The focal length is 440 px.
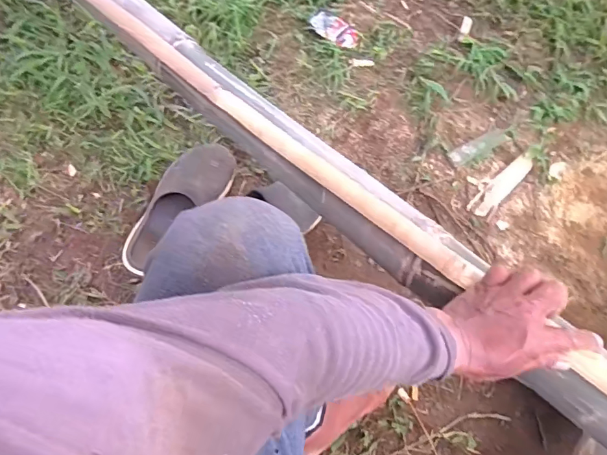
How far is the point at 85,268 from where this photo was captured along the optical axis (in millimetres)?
771

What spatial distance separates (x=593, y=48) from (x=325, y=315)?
1103mm

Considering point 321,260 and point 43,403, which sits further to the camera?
point 321,260

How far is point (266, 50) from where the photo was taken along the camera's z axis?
102.5 centimetres

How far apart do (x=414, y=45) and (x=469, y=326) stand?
0.793 metres

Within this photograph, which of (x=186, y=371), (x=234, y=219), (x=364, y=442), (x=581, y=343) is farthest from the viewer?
(x=364, y=442)

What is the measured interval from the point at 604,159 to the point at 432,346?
782 mm

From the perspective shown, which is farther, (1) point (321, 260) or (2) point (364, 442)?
(1) point (321, 260)

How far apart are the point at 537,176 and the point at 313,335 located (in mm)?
801

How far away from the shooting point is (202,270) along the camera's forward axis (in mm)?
308

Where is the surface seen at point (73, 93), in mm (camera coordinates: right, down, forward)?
(-515, -302, 959)

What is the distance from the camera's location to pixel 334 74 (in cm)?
95.4

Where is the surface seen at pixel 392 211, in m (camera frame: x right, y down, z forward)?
(0.106, -0.019, 0.524)

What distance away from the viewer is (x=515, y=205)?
85.1 centimetres

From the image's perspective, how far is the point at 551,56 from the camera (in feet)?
3.341

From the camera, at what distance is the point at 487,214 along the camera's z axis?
83.7cm

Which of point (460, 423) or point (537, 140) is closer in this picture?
point (460, 423)

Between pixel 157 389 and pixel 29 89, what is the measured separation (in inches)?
42.03

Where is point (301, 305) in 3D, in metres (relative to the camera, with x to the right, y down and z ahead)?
(-0.001, 0.046, 0.258)

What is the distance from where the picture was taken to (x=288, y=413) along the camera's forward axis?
24.3cm

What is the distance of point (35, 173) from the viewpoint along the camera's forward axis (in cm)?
86.7

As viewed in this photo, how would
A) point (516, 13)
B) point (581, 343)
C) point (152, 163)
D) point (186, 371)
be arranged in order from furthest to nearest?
point (516, 13), point (152, 163), point (581, 343), point (186, 371)

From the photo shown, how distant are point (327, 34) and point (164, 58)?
45.4cm
